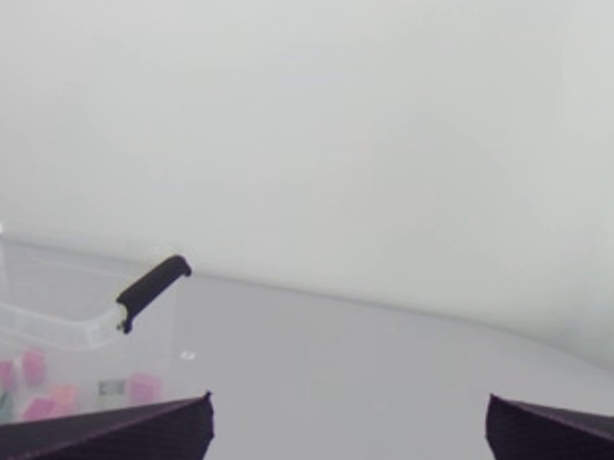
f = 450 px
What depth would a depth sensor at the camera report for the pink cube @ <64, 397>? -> About 0.30 metres from the camera.
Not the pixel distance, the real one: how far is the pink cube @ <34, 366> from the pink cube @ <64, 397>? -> They're about 0.04 metres apart.
